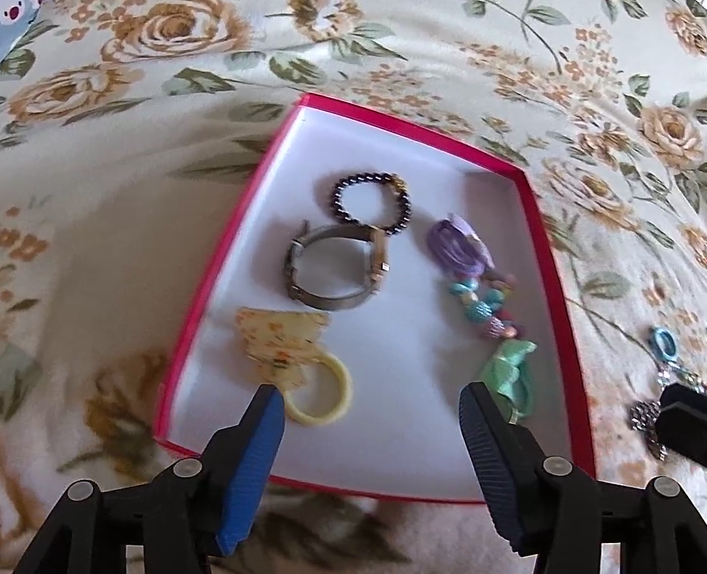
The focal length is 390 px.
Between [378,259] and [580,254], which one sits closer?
[378,259]

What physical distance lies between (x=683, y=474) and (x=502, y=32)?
0.586m

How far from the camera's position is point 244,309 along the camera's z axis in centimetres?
17.3

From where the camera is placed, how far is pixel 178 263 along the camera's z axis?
0.210 metres

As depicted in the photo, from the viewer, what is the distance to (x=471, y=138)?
39.0 centimetres

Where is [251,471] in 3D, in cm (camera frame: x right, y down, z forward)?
(-2.5, 4.4, 8.4)

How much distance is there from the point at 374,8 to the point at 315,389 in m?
0.487

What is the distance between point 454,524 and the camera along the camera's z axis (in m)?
0.162

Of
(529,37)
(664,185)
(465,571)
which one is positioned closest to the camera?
(465,571)

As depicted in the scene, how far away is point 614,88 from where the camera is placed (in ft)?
1.670

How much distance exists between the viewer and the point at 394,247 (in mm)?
259

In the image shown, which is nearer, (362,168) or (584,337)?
(584,337)

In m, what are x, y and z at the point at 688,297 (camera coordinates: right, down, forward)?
(0.387, 0.010, 0.329)

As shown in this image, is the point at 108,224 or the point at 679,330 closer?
the point at 108,224

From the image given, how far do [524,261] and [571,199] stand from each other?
0.155 meters

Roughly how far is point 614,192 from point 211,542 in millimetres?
536

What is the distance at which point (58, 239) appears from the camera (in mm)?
213

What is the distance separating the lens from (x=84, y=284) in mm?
197

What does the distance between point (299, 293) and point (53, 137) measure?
0.959ft

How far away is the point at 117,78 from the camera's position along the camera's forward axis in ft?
1.063

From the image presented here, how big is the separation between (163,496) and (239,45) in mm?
476

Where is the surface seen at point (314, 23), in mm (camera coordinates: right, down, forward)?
(-54, -340, 420)

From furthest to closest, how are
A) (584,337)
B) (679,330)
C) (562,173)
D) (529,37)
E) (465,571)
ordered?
(529,37)
(562,173)
(679,330)
(584,337)
(465,571)
